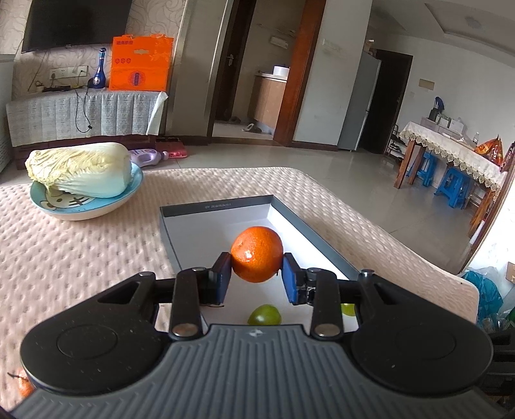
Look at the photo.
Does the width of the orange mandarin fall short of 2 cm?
No
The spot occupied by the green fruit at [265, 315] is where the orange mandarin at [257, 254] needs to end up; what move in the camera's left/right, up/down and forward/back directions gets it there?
Right 0.7 cm; down 6.9 cm; forward 5.6 cm
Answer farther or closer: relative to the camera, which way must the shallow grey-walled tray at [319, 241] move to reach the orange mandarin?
Closer
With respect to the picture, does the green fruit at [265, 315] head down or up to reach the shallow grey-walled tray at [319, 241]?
Up
